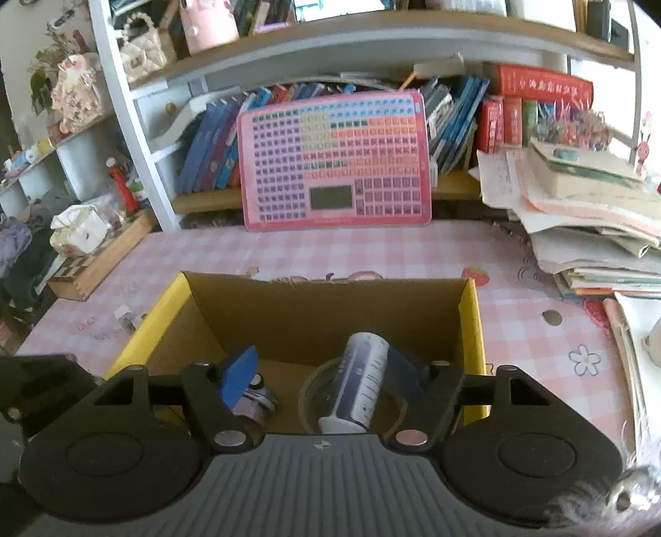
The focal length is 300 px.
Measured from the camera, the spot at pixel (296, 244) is 48.2 cm away.
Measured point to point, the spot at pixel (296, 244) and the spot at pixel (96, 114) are 53.3 cm apart.
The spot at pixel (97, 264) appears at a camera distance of 50.2 cm.
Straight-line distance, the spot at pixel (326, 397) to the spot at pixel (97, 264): 54.0 cm.
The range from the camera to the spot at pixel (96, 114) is 46.5 cm.
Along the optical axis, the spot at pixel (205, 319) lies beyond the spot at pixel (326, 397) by 6.6 cm.
